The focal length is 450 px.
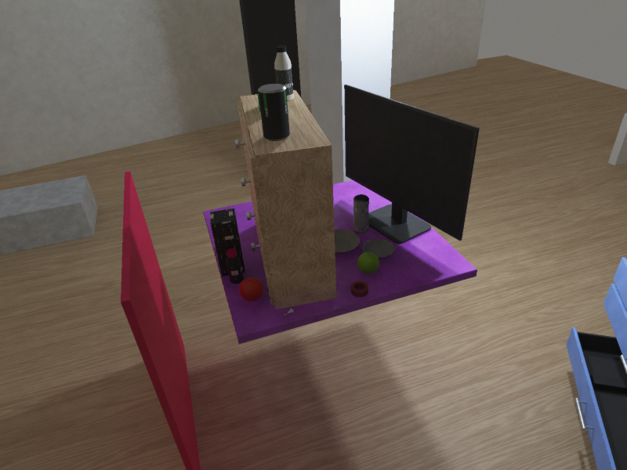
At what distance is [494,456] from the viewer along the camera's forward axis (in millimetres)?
1610

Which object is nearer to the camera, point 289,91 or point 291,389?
point 289,91

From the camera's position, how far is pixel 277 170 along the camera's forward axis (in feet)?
3.476

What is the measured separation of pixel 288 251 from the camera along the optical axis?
46.96 inches

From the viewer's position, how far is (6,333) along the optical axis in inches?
89.33

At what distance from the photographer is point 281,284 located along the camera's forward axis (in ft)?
4.097

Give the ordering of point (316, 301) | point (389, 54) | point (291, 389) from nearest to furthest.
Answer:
point (316, 301), point (291, 389), point (389, 54)

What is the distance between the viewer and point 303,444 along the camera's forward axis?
1.686 metres

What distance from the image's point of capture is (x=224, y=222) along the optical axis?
1.332 meters

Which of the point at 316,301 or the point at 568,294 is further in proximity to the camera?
the point at 568,294

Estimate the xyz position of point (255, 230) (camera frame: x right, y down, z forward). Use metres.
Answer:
(-0.215, -0.016, 1.651)

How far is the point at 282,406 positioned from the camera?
6.003 ft

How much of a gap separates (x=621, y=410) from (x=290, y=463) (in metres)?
1.193

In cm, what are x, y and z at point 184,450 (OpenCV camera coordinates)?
(-39.4, 65.7, 136.7)

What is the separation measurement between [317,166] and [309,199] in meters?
0.090

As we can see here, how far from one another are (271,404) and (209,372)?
0.340m

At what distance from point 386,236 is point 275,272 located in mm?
505

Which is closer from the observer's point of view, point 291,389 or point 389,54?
point 291,389

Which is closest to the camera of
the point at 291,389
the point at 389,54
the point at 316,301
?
the point at 316,301

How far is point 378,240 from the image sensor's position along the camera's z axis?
1.522m

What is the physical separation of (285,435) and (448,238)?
5.197 feet

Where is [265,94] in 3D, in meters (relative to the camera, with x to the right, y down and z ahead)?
(-0.111, -0.325, 1.032)

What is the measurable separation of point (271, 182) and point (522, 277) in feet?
6.073
